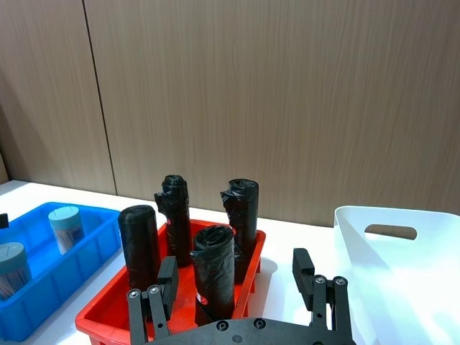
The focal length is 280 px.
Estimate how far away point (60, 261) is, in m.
0.40
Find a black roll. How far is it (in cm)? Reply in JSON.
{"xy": [213, 258], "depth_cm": 28.1}
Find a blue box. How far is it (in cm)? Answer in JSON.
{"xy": [58, 274], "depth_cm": 40.3}
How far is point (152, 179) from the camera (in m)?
0.71
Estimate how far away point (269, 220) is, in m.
0.65
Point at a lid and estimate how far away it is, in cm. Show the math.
Position in the image: (13, 258)
Edge pixels: (13, 242), (13, 271)
Size in the image = 271 - 242 = 29 px
True size ≈ 4.3 cm
Depth = focal length · true size / size in the image = 280 · 4.3 / 29 = 41.5 cm
